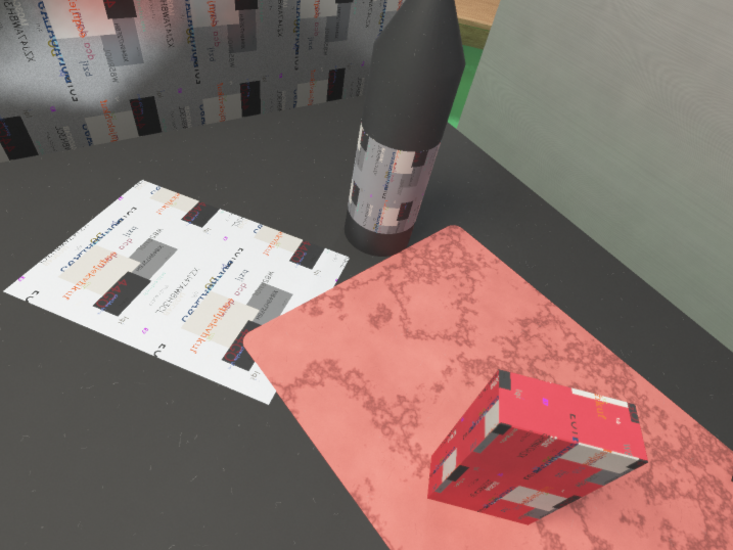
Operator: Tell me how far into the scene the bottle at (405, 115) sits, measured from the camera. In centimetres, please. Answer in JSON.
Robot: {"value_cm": 41.2}
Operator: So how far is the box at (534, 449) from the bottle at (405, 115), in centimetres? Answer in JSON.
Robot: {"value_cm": 30.0}
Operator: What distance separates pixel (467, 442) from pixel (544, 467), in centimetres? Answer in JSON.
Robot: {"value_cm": 5.0}
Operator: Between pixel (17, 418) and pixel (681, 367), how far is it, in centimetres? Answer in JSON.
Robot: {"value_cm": 67.6}
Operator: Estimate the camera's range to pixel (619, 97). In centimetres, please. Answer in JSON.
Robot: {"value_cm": 75.8}
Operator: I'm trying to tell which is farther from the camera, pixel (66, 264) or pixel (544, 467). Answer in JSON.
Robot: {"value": "pixel (66, 264)"}
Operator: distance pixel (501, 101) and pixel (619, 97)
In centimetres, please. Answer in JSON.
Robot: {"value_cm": 25.3}
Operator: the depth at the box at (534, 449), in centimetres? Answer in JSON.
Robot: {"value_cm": 27.2}
